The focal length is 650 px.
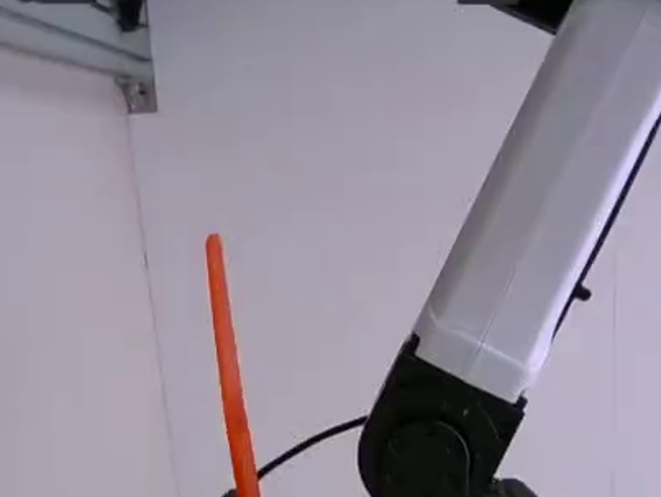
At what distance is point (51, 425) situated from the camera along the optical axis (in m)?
0.611

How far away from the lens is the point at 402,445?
0.253m

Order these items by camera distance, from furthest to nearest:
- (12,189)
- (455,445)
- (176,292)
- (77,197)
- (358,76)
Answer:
1. (176,292)
2. (358,76)
3. (77,197)
4. (12,189)
5. (455,445)

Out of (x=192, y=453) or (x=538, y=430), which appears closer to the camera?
(x=538, y=430)

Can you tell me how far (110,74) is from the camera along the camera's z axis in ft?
2.465

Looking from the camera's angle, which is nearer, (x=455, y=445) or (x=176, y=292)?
(x=455, y=445)

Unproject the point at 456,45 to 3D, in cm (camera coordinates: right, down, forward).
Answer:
(15.0, -23.9, 76.4)

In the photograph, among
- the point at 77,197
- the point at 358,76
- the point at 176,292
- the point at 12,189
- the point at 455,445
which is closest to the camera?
the point at 455,445

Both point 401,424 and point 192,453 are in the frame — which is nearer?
point 401,424

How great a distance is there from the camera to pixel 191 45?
0.798 metres

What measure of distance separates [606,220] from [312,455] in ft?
2.272

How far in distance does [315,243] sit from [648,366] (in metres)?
0.457

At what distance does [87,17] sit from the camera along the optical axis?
0.660m

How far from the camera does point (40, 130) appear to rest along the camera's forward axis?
628 mm

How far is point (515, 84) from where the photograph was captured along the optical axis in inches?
30.05

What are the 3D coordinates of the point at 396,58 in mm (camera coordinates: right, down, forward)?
(79, -225, 774)

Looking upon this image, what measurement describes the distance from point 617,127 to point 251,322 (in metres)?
0.644

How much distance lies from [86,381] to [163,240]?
22.1 centimetres

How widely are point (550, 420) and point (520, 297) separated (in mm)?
635

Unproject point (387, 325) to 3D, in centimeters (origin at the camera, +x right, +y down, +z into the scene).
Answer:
(7.5, 10.0, 82.6)

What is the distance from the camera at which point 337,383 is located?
0.846m

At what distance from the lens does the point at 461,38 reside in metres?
0.762

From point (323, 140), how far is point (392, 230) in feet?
0.456
